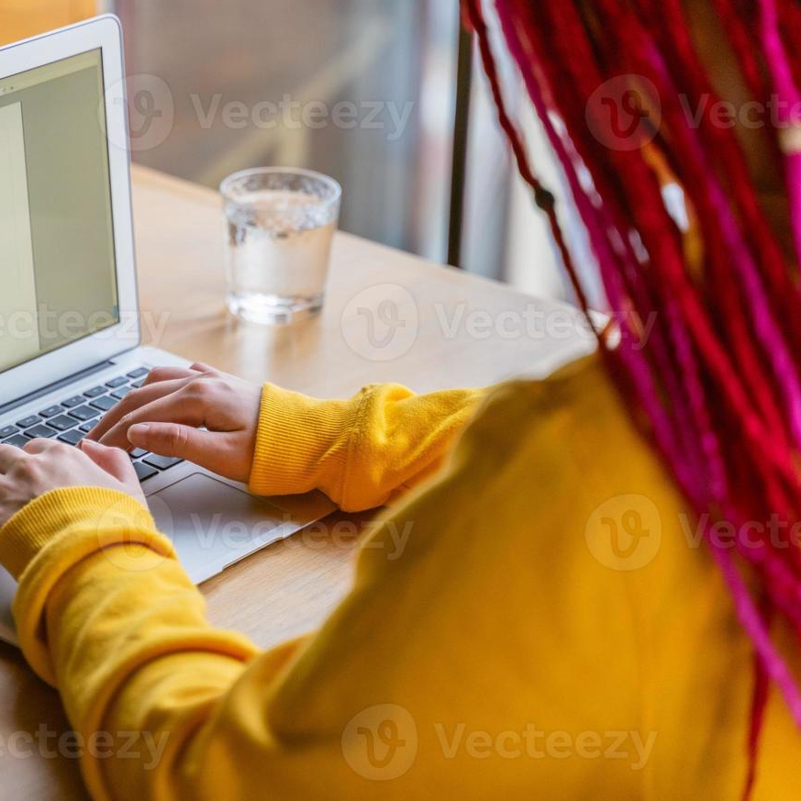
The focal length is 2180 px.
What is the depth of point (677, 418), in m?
0.88
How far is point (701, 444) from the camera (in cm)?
88.1
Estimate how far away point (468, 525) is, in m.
0.90
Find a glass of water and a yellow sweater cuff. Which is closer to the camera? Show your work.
Glass of water: pixel (277, 241), depth: about 142.5 cm
Yellow sweater cuff: pixel (300, 442), depth: about 119.5 cm
Compare the depths: 119.5 < 142.5
Answer: yellow sweater cuff
